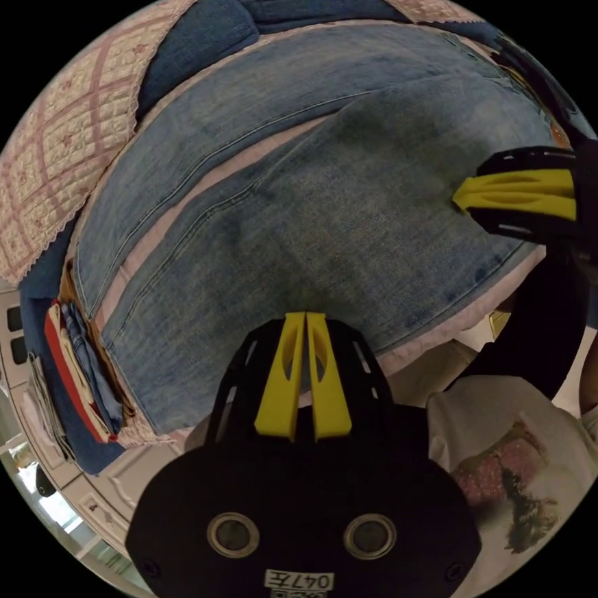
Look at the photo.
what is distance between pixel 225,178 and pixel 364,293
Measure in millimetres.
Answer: 250 millimetres
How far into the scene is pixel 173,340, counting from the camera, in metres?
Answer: 0.266 metres
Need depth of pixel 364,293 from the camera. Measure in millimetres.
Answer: 212 millimetres
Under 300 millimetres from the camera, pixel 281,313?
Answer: yes
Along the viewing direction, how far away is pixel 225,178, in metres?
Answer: 0.240 metres
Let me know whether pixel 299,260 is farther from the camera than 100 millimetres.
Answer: yes
